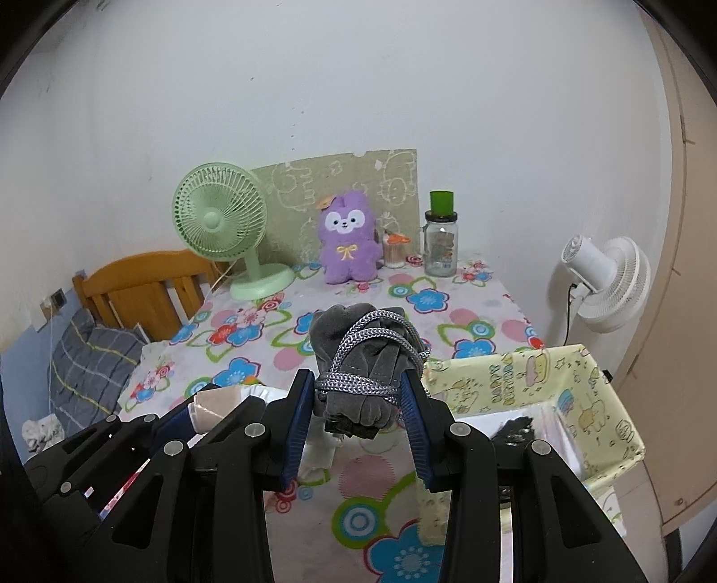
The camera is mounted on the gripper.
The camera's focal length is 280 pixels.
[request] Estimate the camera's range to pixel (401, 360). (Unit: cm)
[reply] ~11.6 centimetres
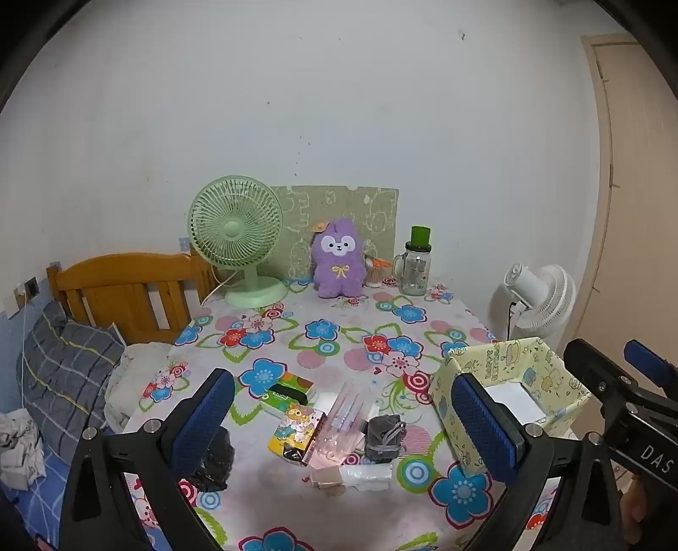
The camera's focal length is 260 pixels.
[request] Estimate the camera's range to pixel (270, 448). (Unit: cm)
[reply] ~26.8 centimetres
